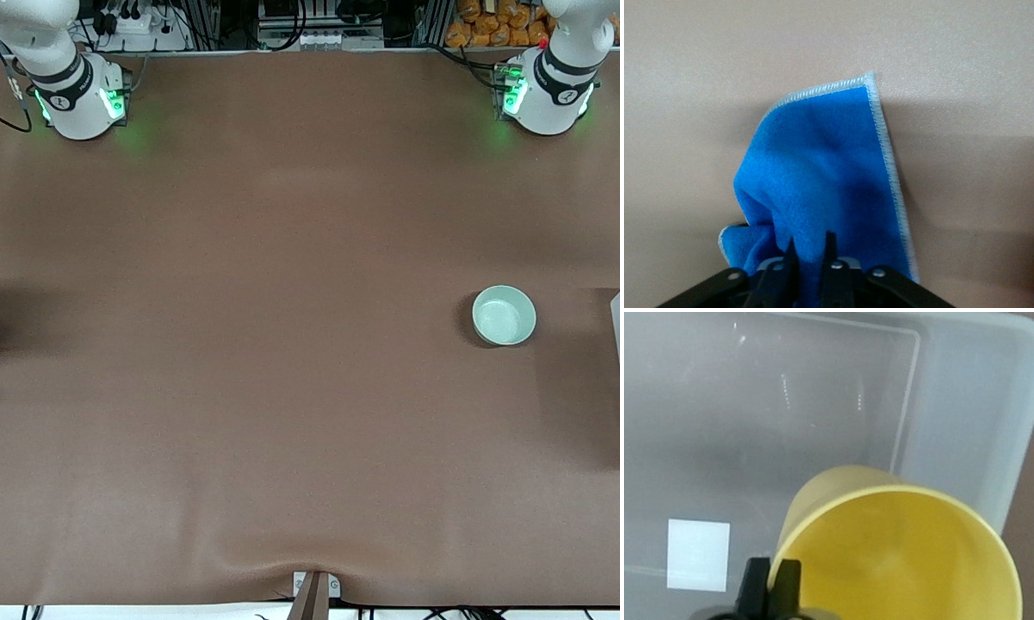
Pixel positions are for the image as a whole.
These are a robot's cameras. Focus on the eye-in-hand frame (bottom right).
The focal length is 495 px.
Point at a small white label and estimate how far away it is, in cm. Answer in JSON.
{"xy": [699, 553], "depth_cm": 29.0}
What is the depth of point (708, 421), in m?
0.269
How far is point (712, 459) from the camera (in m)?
0.275
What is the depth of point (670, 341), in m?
0.256
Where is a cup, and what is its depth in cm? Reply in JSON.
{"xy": [907, 572], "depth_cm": 21.5}
